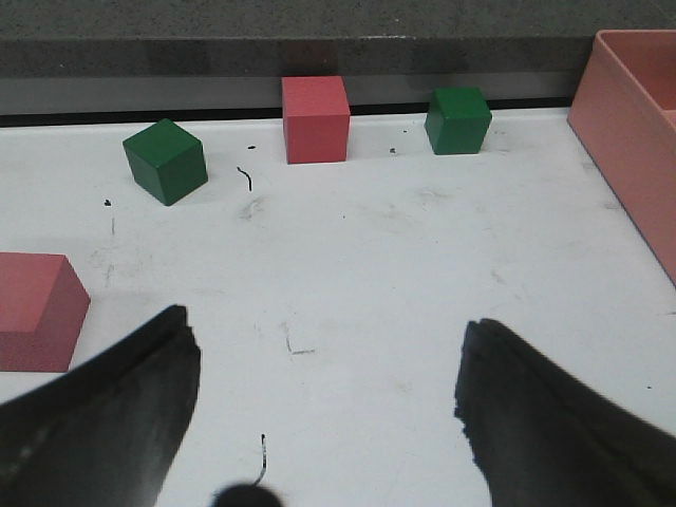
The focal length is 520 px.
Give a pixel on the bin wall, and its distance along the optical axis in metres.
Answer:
[634,137], 0.481 metres

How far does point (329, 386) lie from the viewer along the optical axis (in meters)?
0.38

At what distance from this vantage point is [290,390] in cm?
37.1

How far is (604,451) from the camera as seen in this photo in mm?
68

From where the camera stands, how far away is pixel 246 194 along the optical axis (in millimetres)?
488

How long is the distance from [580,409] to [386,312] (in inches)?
13.51

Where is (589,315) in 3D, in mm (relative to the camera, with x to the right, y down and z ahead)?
(207, 70, 430)

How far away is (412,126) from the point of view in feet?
1.87

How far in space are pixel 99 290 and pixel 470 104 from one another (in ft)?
1.25

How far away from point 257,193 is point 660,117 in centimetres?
35.9

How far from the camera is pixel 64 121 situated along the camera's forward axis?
53.4 centimetres

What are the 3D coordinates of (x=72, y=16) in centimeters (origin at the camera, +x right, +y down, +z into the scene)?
(-24.8, -19.9, 48.6)

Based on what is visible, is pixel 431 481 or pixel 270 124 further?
pixel 270 124

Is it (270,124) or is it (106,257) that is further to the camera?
(270,124)

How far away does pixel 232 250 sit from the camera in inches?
17.55

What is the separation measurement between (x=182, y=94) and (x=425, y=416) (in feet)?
1.27

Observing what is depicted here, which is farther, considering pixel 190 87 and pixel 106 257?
pixel 190 87

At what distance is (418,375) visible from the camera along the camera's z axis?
384 mm
